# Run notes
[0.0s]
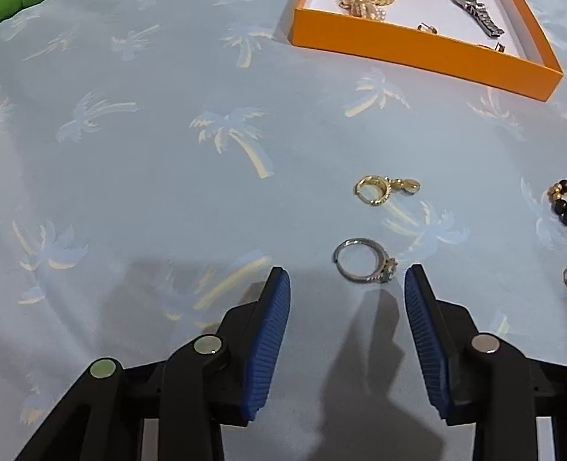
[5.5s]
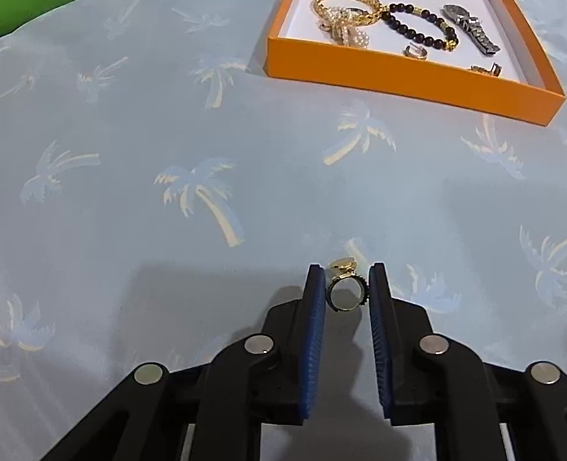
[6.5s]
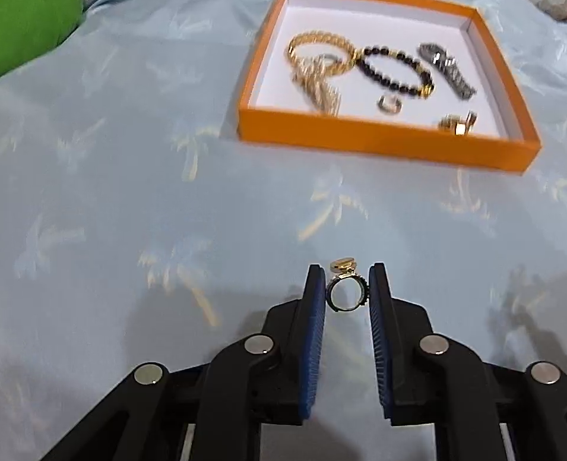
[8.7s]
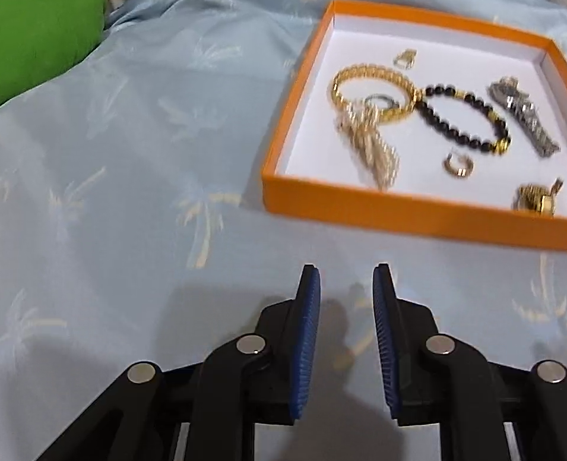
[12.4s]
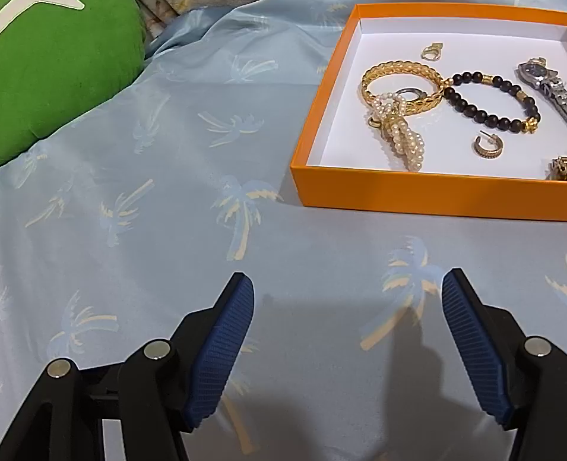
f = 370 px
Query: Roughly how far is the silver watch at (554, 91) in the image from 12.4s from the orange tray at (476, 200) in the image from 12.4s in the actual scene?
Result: About 12.8 centimeters
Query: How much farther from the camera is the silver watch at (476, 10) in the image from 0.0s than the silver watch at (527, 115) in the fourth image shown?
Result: 5.6 centimeters
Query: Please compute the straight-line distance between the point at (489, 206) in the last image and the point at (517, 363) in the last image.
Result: About 10.7 centimeters
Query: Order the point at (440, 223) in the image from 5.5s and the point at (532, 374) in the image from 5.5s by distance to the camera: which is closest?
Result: The point at (532, 374) in the image from 5.5s
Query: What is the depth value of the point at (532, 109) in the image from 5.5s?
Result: About 19.8 centimeters
